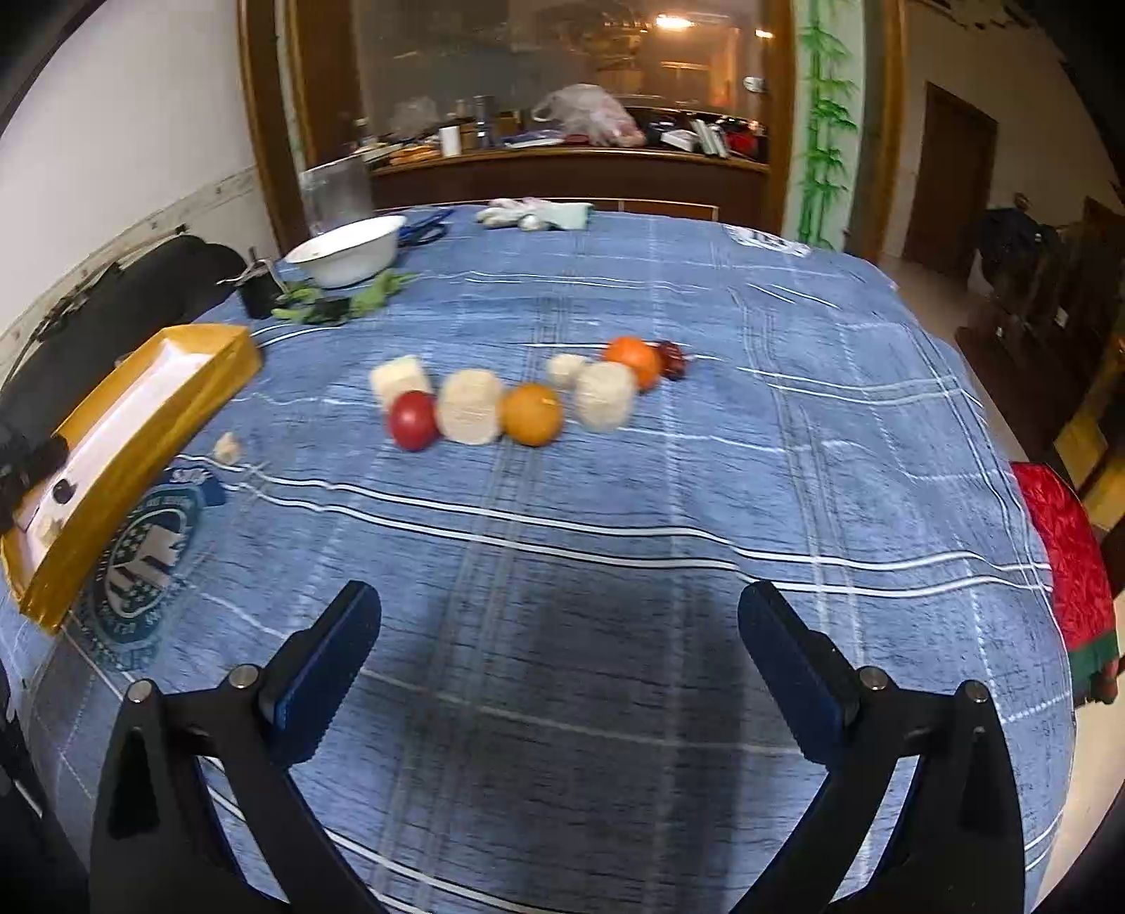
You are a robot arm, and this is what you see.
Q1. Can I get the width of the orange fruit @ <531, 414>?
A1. about 0.032 meters

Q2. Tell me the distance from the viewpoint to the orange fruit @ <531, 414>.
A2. about 0.213 meters

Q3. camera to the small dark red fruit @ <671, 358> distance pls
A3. about 0.257 meters

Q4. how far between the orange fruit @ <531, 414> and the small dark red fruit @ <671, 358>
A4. about 0.102 meters

